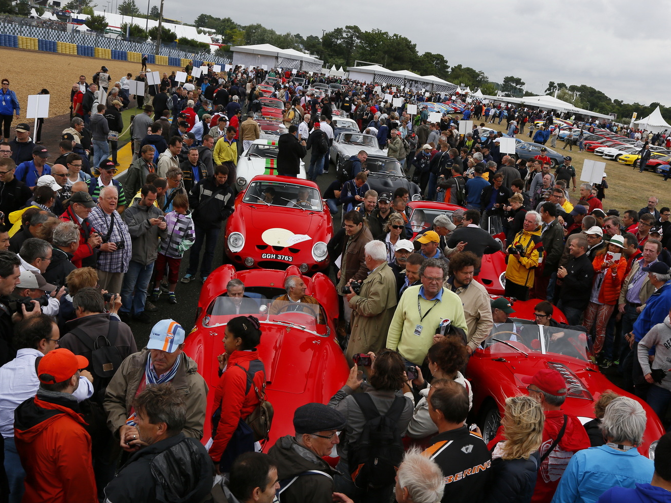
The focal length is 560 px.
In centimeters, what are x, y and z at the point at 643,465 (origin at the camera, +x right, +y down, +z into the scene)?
(187, 130, 333)

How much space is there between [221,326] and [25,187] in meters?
3.77

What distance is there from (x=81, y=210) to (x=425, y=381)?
441cm

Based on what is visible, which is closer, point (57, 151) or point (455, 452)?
point (455, 452)

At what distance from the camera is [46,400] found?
10.8ft

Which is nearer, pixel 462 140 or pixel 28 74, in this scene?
pixel 462 140

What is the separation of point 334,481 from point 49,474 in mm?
1685

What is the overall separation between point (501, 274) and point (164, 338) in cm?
593

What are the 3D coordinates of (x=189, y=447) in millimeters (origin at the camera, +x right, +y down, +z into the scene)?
(-747, 1005, 2880)

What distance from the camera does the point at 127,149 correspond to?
17909 mm

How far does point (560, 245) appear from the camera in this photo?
27.0 ft

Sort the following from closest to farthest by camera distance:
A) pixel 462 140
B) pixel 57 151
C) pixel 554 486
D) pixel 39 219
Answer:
pixel 554 486 < pixel 39 219 < pixel 57 151 < pixel 462 140

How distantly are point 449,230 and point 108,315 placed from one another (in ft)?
16.5

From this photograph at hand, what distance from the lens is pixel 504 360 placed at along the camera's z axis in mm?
5838

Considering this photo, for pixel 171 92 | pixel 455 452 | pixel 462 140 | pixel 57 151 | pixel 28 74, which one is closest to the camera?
pixel 455 452

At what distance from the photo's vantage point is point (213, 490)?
9.00 ft

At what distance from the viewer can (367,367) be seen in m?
4.37

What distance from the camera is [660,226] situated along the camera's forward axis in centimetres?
1069

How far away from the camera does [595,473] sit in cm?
329

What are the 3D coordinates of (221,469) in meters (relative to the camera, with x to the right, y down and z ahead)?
(-0.79, 1.52, 3.90)

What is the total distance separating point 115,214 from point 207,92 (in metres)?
23.0

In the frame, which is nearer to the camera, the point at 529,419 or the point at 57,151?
the point at 529,419

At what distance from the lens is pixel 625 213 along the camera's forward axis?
9.80m
